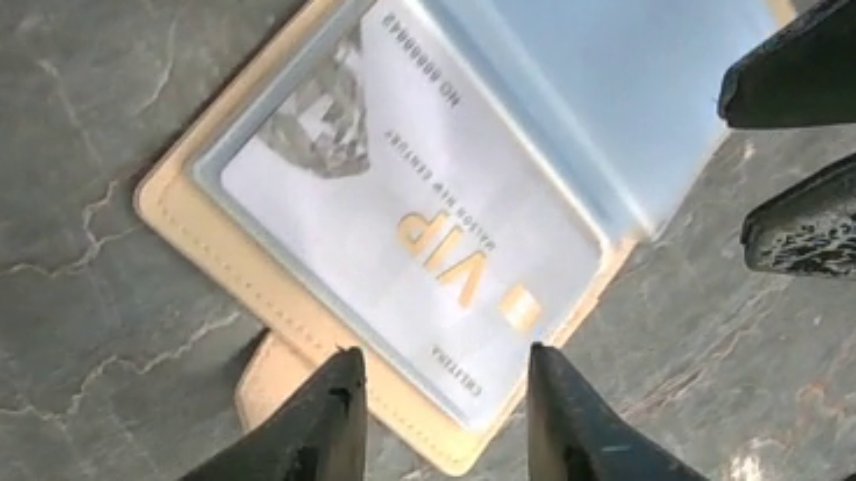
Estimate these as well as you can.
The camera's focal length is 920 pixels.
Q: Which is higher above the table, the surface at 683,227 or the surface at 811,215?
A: The surface at 811,215
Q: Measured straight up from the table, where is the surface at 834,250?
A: Approximately 8.6 cm
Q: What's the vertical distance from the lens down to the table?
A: Approximately 18.1 cm
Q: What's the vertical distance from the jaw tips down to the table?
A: Approximately 5.8 cm
